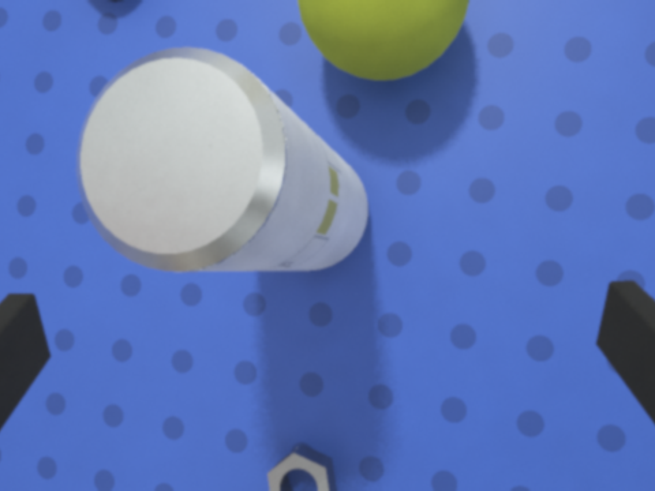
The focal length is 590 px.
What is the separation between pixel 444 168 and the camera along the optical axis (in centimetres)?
25.4

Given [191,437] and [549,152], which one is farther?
[191,437]

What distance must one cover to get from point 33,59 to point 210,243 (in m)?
0.23

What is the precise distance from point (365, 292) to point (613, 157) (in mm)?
117

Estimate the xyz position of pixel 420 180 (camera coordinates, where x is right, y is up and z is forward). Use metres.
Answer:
(0.041, 0.028, 0.256)

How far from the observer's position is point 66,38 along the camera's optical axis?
29.6 cm

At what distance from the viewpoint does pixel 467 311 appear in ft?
0.82

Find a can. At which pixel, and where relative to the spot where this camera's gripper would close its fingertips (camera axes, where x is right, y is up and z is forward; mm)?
(212,172), offset (-25, 31, 17)

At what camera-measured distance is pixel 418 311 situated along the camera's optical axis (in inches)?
9.99

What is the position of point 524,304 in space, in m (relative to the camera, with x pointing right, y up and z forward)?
(0.082, -0.025, 0.244)

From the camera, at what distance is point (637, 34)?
239mm

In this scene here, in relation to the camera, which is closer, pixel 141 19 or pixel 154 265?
pixel 154 265

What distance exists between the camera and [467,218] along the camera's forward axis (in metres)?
0.25

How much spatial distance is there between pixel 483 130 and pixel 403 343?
98mm

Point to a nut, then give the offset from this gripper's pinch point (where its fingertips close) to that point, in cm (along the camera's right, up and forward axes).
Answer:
[306, 461], offset (-0.8, -7.6, 13.2)

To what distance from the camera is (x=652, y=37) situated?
23.8 centimetres

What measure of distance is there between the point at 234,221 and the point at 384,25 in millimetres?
109

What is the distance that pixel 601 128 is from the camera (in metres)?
0.24
